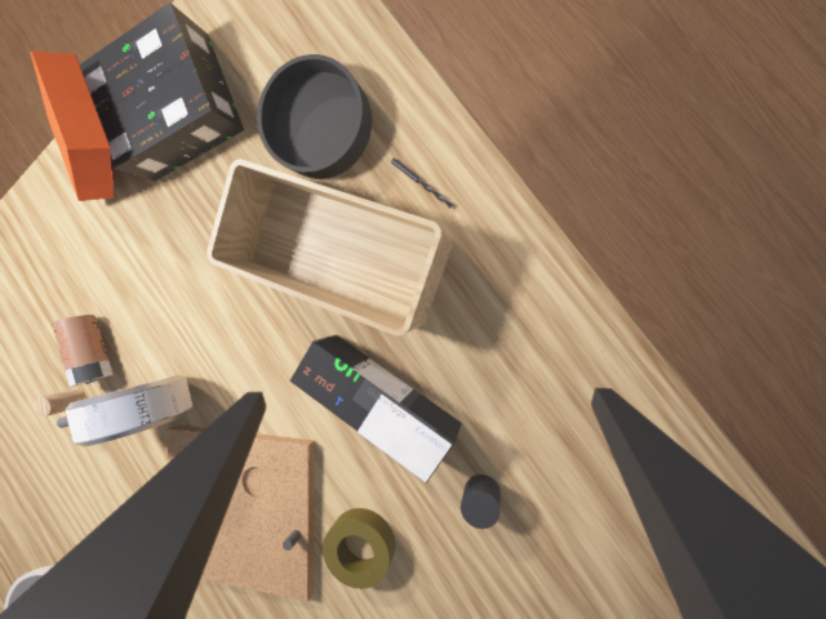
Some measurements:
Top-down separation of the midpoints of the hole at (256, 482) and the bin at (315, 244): 21.6 cm
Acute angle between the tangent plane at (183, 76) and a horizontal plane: 0°
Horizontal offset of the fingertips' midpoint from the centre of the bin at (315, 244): 12.6 cm
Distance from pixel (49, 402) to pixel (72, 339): 6.5 cm
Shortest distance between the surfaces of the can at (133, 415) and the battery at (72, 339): 2.5 cm
